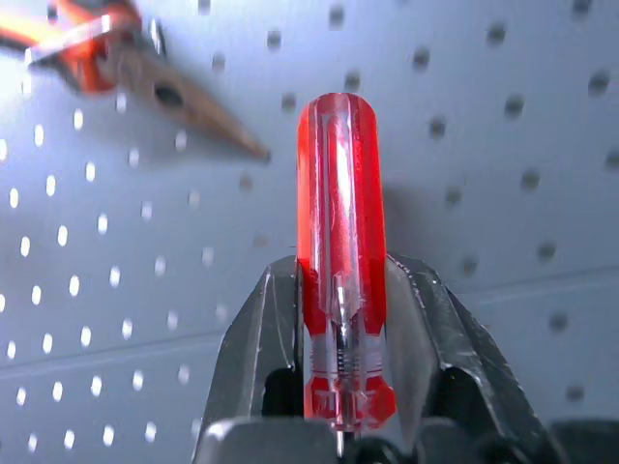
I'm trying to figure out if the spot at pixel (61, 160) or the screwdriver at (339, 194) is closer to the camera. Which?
The screwdriver at (339, 194).
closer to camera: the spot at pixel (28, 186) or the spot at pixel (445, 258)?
The spot at pixel (445, 258).
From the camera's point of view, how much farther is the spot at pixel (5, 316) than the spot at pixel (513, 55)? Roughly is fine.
43 mm.
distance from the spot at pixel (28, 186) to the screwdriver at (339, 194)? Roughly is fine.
155 mm.
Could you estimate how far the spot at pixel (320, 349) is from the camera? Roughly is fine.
89 mm.
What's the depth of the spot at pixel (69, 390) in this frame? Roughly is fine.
168 mm.
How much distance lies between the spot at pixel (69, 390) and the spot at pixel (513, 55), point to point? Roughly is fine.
225 mm.
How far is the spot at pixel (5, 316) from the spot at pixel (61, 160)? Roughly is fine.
78 mm.
